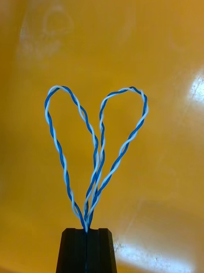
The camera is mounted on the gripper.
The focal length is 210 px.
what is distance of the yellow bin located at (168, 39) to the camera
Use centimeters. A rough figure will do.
14 cm.
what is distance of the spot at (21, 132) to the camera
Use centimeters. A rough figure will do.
16 cm.
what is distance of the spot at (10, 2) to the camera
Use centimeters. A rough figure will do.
13 cm.
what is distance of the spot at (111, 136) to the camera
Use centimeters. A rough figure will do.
16 cm.
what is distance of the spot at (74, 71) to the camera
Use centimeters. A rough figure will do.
15 cm.
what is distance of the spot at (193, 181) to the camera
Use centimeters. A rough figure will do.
17 cm.
